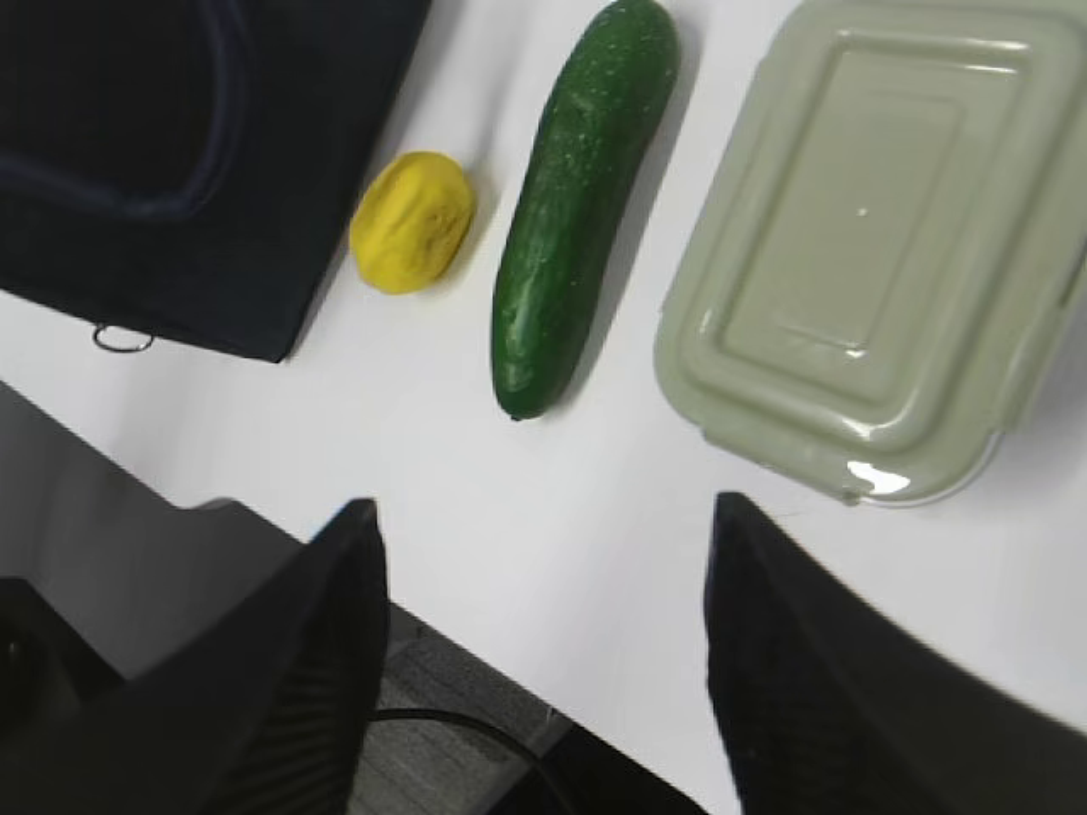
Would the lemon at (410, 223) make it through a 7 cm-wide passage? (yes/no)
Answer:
yes
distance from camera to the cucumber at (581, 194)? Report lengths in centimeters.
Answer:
~32.5 cm
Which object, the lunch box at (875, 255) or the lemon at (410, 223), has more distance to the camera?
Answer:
the lemon
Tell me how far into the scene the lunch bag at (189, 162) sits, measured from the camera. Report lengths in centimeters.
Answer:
~33.6 cm
